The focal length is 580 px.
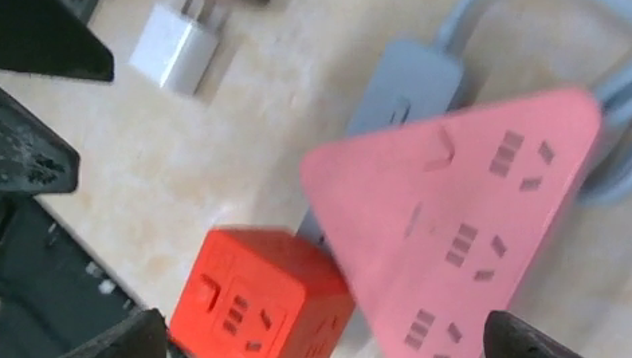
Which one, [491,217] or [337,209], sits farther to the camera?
[337,209]

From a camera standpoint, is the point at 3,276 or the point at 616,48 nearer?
the point at 616,48

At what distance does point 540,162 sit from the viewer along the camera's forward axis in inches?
9.03

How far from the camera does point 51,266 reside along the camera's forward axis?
16.38 inches

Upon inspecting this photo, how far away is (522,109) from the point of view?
0.233 meters

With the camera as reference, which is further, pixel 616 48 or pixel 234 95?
pixel 234 95

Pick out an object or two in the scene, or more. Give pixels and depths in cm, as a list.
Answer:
- white charger [176, 44]: 35.6 cm

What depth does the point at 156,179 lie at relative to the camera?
38.8cm

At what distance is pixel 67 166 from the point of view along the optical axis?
0.513 ft

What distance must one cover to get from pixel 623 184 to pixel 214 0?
263 millimetres

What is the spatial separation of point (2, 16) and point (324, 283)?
0.525ft

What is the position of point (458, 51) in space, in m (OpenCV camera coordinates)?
(0.077, -0.068, 0.317)

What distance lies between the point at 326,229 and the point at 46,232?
24.9cm

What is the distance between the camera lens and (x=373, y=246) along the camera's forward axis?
259 millimetres

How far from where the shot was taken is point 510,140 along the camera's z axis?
0.771 feet

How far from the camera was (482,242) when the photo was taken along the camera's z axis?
238 mm

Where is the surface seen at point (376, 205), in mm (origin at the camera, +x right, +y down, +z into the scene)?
(27, 12, 260)

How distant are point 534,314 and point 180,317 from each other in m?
0.178
